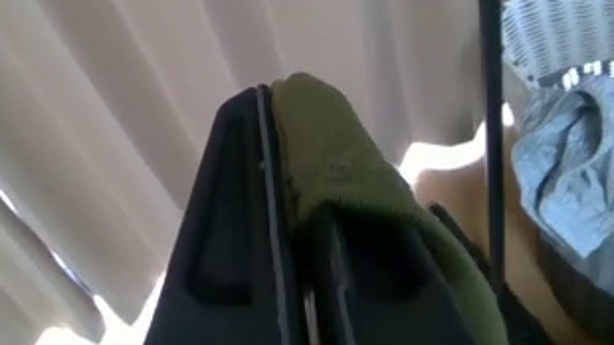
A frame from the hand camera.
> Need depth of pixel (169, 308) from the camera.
8.3 centimetres
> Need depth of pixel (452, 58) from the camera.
116.7 centimetres
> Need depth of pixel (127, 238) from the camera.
112.7 centimetres
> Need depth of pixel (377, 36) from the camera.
104.0 centimetres
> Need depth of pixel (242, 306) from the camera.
8.3 centimetres
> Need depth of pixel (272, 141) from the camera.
11.3 centimetres
